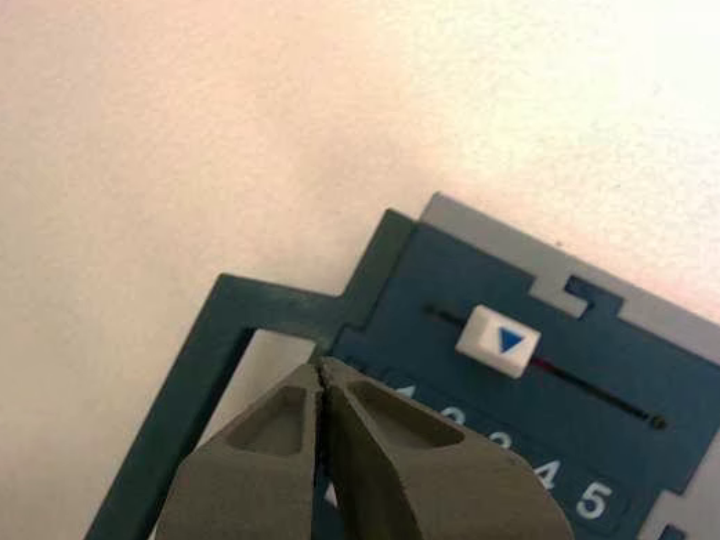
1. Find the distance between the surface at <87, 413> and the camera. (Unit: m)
0.262
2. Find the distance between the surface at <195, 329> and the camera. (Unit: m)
0.180
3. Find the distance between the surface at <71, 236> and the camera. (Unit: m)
0.269
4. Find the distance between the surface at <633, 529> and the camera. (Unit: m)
0.175
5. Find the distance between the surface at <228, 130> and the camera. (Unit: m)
0.272
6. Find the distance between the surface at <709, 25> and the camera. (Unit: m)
0.277
